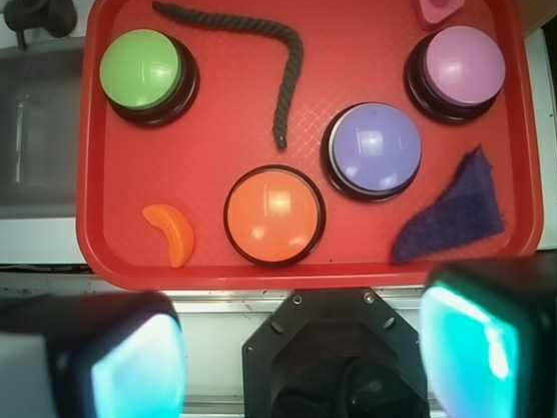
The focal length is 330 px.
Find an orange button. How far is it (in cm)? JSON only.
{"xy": [273, 214], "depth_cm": 25.2}
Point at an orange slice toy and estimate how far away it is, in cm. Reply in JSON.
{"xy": [170, 232], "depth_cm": 27.3}
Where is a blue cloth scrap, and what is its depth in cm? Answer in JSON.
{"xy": [453, 210], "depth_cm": 28.1}
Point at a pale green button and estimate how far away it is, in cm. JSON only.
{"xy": [142, 68], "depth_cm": 27.0}
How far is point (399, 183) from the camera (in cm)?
25.8
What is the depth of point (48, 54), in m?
0.315
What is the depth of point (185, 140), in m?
0.296
